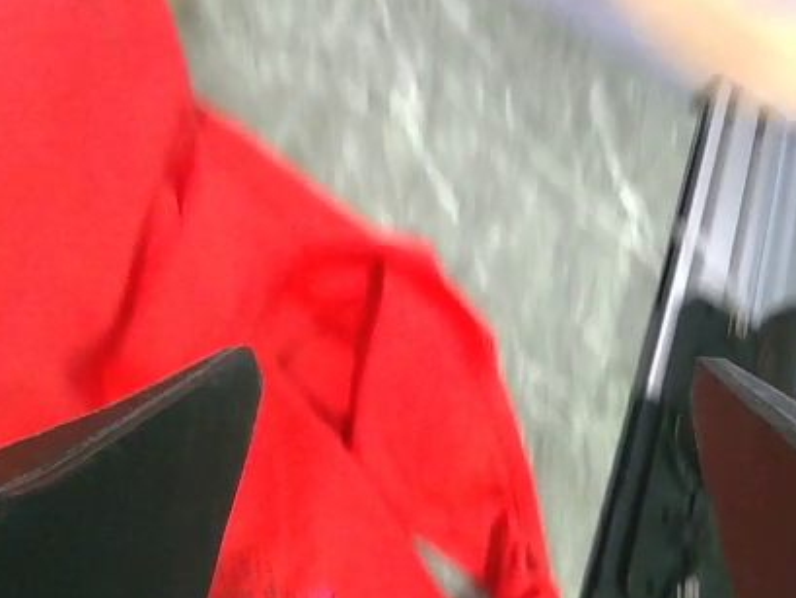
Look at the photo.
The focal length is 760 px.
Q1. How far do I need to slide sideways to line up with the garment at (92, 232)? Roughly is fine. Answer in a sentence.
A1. I'd say 157 mm to the left.

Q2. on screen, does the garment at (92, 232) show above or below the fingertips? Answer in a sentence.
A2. In the picture, the garment at (92, 232) is above the fingertips.

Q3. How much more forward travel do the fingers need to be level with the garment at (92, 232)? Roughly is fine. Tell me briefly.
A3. Looks like 120 mm.

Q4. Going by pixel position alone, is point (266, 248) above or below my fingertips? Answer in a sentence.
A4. In the picture, point (266, 248) is above the fingertips.

